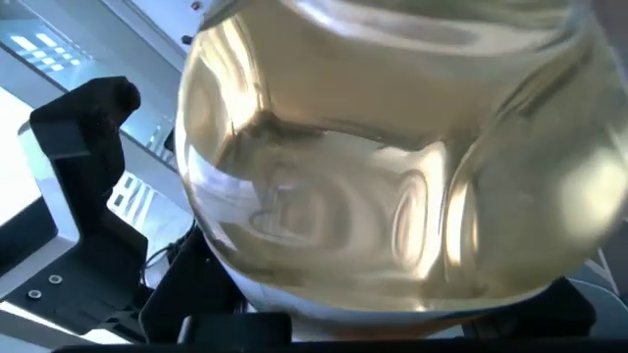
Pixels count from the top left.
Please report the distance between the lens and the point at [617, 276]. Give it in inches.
35.1 inches
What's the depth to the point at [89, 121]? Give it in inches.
6.7 inches
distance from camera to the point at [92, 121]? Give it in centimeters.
17.3 centimeters
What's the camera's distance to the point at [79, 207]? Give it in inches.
8.0 inches
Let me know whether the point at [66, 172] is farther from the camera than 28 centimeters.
No
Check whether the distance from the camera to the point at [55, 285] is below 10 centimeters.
No
